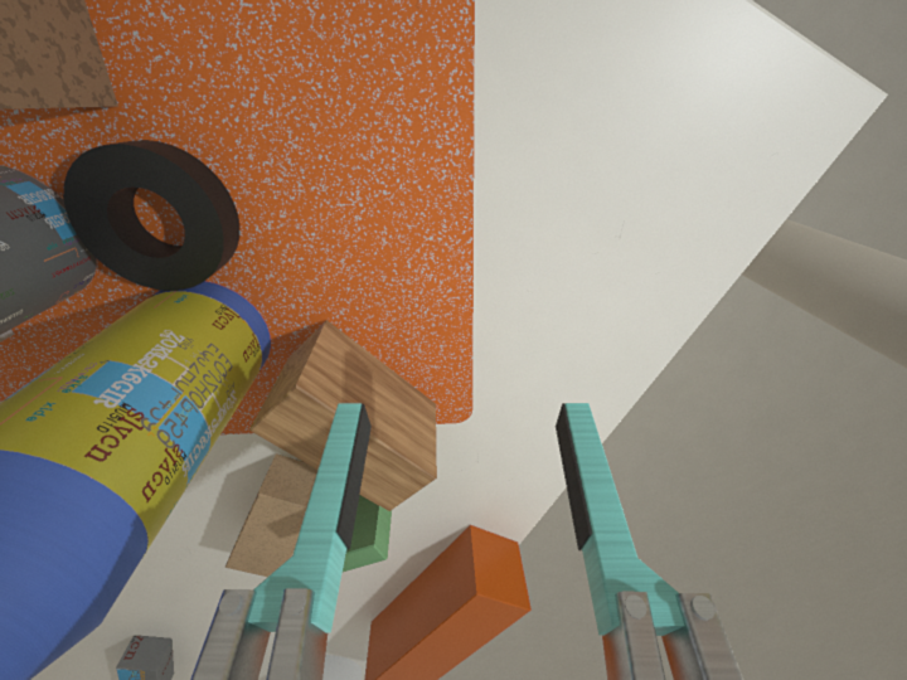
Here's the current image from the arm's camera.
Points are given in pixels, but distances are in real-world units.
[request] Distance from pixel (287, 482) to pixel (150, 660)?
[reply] approx. 12.0 inches
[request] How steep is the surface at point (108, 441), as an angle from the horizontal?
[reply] approx. 90°
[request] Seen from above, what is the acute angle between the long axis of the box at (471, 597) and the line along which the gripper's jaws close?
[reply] approx. 56°
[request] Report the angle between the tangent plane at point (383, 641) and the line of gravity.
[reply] approx. 0°
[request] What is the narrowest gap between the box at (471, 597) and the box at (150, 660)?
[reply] approx. 7.9 inches
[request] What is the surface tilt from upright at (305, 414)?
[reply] approx. 90°
